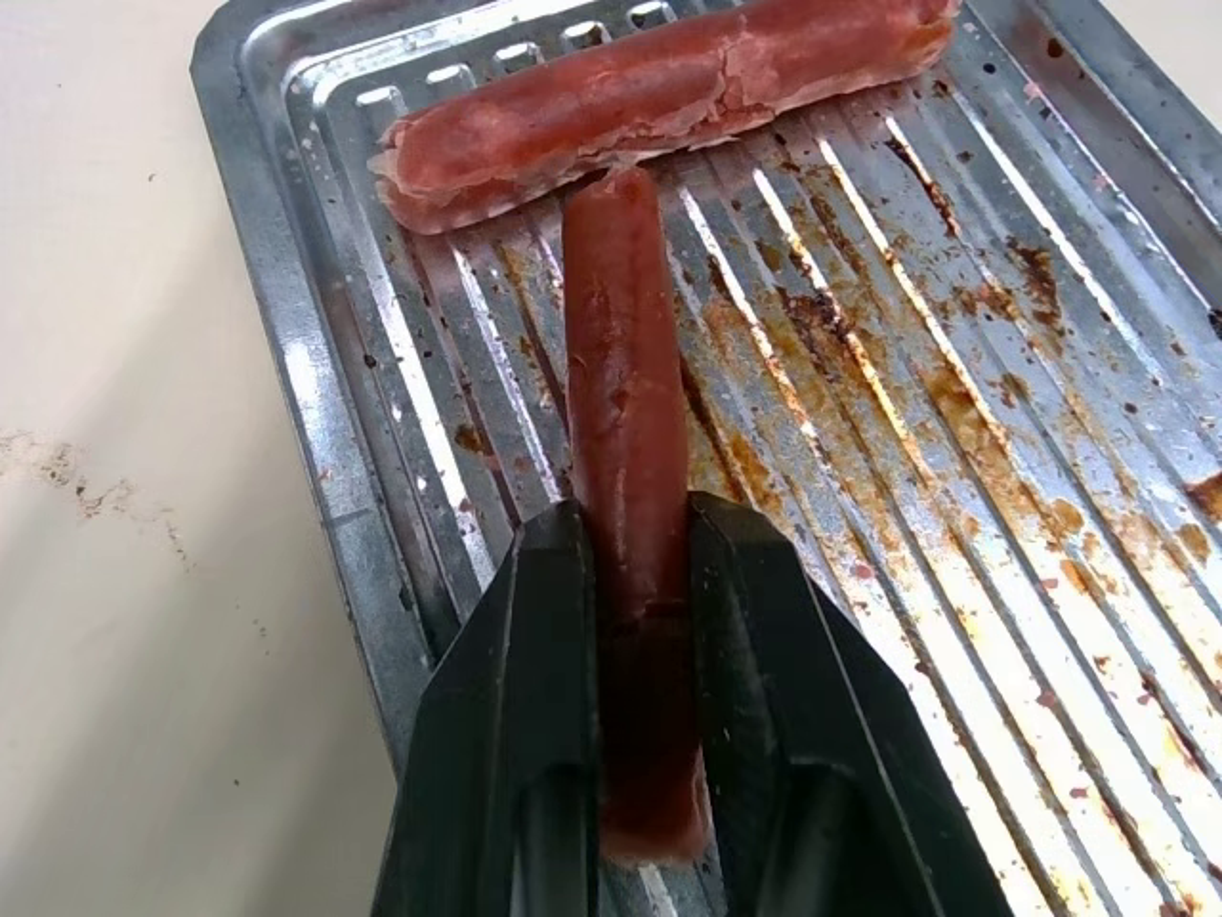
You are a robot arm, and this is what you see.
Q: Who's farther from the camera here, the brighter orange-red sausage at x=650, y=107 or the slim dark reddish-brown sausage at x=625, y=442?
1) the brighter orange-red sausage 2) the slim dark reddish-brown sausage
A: 1) the brighter orange-red sausage
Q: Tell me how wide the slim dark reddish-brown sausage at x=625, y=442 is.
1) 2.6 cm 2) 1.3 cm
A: 2) 1.3 cm
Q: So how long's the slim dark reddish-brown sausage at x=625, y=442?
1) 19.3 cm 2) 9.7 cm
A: 2) 9.7 cm
